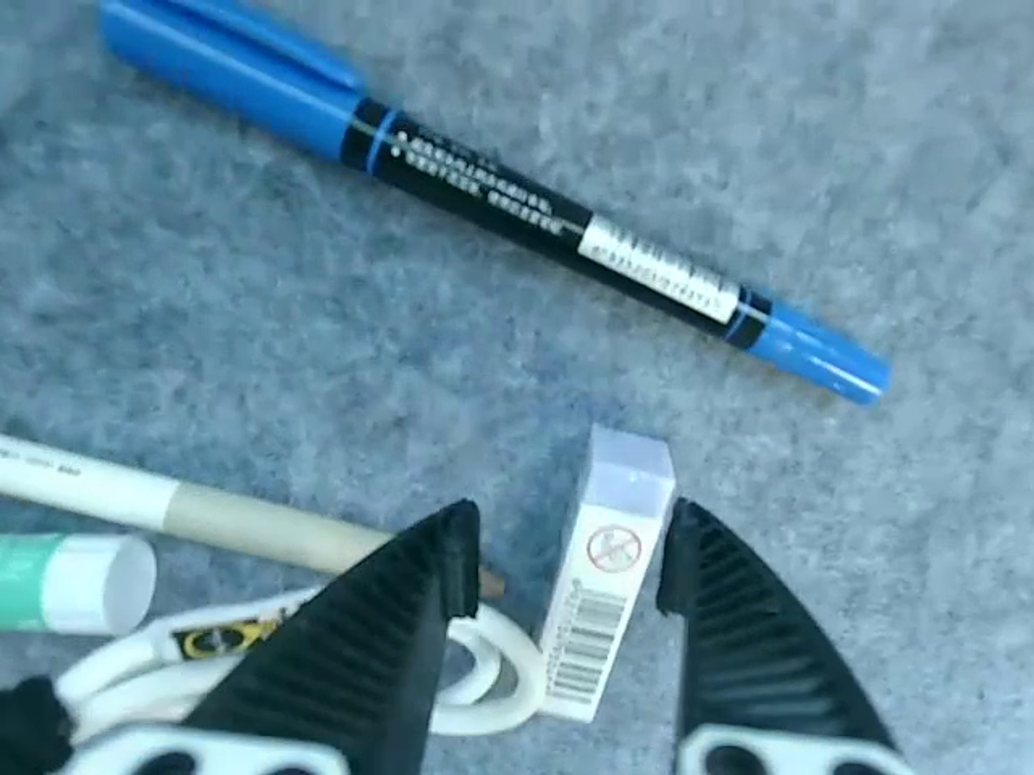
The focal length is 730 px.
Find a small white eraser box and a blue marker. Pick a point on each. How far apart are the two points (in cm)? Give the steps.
Small white eraser box: pixel (606, 590), depth: about 13.8 cm
Blue marker: pixel (487, 184), depth: about 11.9 cm
Difference across the image: about 7.5 cm
Depth difference = 13.8 - 11.9 = 1.9 cm
Total distance = sqrt(difference across the image^2 + depth difference^2) = sqrt(7.5^2 + 1.9^2) = 7.7 cm
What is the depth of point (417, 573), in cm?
10.9
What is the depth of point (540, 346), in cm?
13.8
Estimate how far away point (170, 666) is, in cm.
13.3
